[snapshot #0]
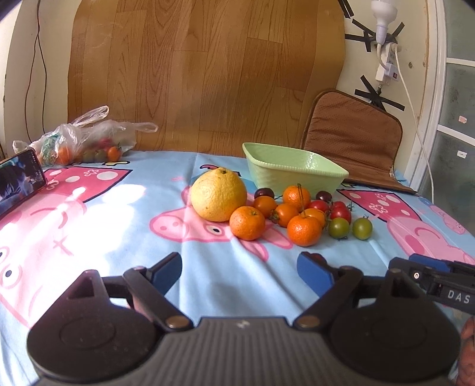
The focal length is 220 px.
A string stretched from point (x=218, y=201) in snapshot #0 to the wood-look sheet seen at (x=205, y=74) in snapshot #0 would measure 40.2 centimeters.
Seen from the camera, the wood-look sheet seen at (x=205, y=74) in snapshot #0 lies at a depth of 47.5 centimeters.
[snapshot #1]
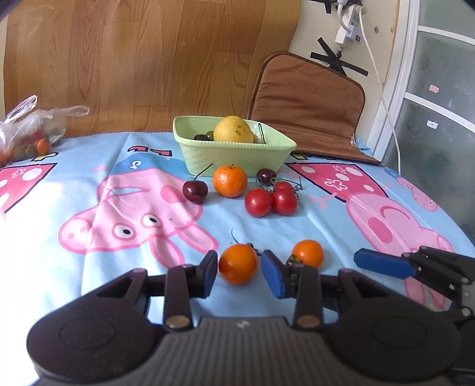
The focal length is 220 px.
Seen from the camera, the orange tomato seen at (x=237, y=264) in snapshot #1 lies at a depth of 14.9 centimeters.
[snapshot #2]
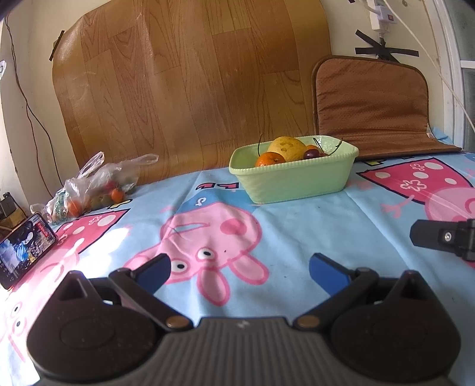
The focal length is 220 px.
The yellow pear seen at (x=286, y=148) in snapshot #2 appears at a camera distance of 31.2 centimeters.
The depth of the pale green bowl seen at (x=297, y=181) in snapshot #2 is 26.1 centimeters.
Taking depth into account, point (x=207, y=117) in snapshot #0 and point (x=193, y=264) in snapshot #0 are 44.7 centimeters apart.
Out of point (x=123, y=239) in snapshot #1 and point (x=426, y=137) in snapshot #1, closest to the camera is point (x=123, y=239) in snapshot #1.
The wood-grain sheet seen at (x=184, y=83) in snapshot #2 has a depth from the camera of 44.9 centimeters.
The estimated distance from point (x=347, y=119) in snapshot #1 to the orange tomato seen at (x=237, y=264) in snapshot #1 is 64.7 centimeters.
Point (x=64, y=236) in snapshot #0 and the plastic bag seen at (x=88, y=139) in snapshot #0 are 28.0 centimeters apart.
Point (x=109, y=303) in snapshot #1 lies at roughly 6.0 centimeters from the camera.
